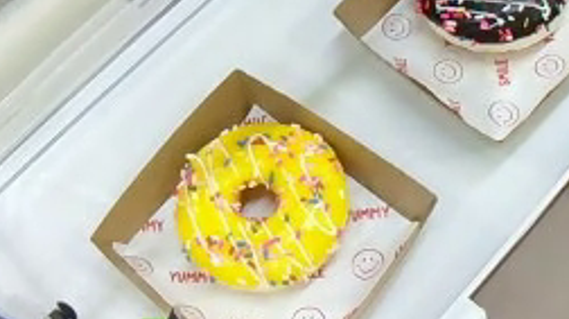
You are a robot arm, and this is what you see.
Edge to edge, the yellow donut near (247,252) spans 92 millimetres.
